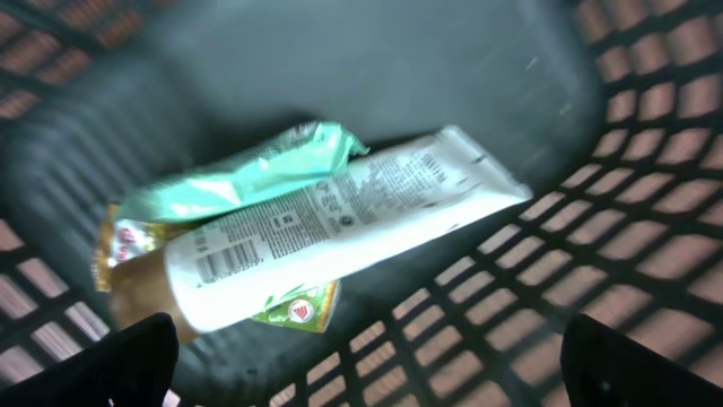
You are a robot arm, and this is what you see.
**For someone standing behind the camera and looking the same way, is the barcode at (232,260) to their left or right?**
Left

**From the camera's perspective, if the gripper moves sideways to knock the barcode aside, is the gripper side farthest from the barcode its right or left?**
Right

**Measuring horizontal pixel position from the image's left edge, is the white tube nearer to that edge than the green packet at (302,157)?**
No

**Would the barcode have a bigger row number than the white tube in an image array where row 0 is the top?**
Yes

**As the camera sees it, on which side, right or left, is the green packet at (302,157) free to be touched without a sideways swipe also catching the white tube?**
Left

